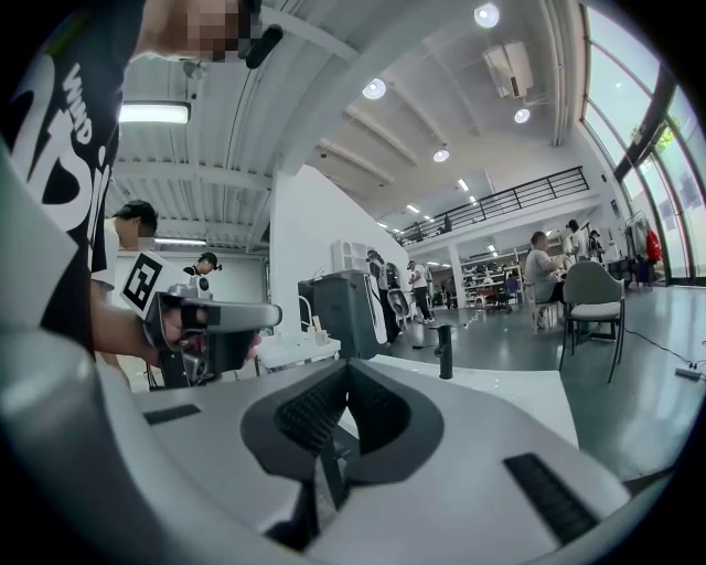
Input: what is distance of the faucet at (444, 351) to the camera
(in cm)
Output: I'd say 46.4 centimetres.
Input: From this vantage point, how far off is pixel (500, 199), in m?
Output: Its depth is about 3.724 metres.
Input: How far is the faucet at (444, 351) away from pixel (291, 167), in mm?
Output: 2222 millimetres or so.
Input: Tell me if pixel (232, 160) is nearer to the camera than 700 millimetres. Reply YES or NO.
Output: NO.
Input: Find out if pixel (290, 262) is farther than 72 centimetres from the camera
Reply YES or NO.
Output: YES.
